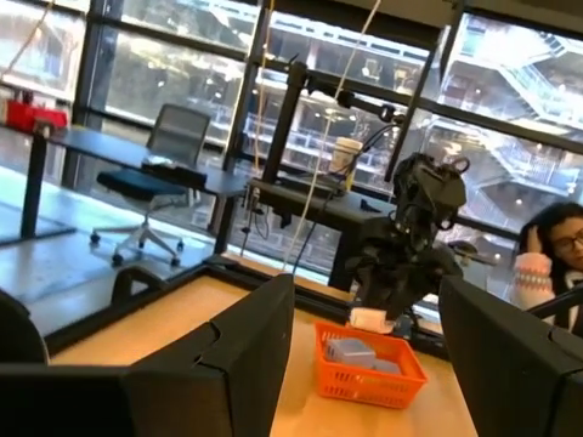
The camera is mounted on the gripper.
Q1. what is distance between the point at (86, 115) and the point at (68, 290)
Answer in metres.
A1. 2.10

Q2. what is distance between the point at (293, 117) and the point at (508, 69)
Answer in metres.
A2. 2.61

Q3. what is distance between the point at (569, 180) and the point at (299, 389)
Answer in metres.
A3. 3.43

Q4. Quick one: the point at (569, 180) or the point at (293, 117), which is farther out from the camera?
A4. point at (569, 180)

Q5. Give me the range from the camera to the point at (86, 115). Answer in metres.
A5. 3.82

